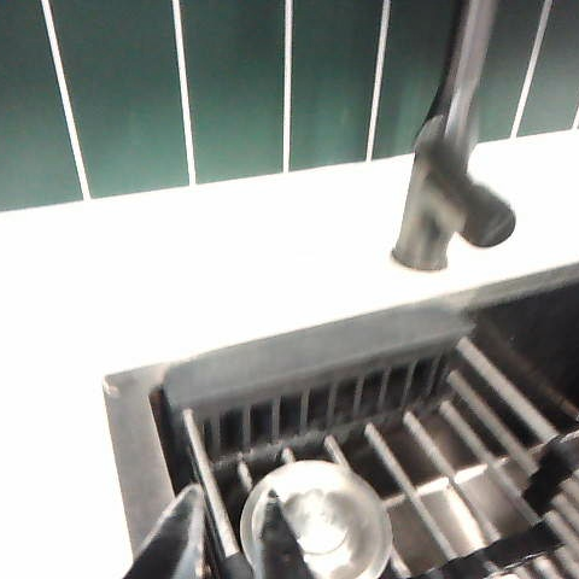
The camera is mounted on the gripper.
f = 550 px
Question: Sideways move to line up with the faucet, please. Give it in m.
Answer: Right by 0.114 m.

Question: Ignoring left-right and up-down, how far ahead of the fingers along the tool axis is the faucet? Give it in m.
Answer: 0.287 m.

